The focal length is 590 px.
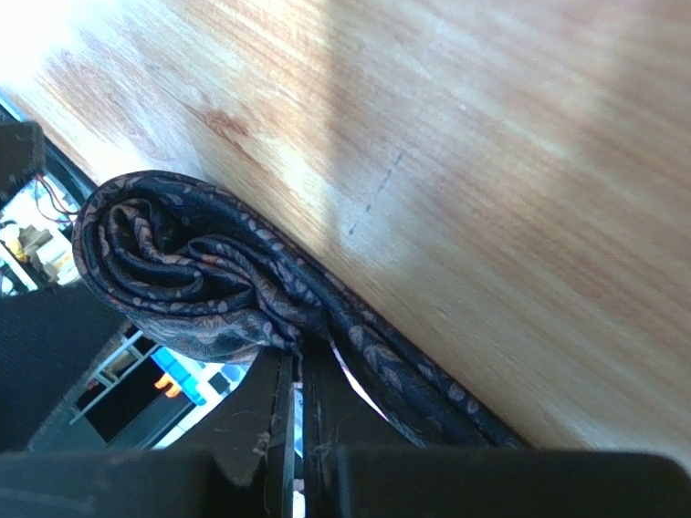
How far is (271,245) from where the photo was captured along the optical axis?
12.7 centimetres

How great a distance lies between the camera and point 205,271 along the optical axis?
0.445 ft

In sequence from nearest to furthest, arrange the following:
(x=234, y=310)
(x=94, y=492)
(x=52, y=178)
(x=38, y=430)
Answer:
(x=94, y=492) → (x=234, y=310) → (x=38, y=430) → (x=52, y=178)

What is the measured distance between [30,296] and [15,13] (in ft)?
0.289

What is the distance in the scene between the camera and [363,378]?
0.121 m

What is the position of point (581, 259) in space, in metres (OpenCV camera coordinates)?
(0.023, 0.000, 0.058)

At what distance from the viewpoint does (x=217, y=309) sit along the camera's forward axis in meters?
0.134

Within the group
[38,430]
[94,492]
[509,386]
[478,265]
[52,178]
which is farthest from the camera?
[52,178]

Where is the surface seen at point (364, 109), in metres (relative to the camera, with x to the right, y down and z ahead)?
(0.002, -0.017, 0.068)

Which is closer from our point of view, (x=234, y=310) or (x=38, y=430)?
(x=234, y=310)

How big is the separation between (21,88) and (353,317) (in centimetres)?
26.2

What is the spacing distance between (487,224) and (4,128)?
3.95 inches

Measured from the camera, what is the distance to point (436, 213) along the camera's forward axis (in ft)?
0.238

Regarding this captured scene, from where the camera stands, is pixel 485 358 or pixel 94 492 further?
pixel 485 358

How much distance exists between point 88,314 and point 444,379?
0.399ft

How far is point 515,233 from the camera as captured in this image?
6.4cm

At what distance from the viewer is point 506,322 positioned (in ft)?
0.260

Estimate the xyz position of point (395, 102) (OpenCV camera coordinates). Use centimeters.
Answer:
(0.5, -1.6, 6.2)

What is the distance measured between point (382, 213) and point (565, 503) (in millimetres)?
56

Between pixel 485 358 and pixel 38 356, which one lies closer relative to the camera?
pixel 485 358

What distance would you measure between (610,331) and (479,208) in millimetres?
19

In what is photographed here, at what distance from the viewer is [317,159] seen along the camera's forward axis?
8.7 cm

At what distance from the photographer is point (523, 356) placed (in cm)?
8.3
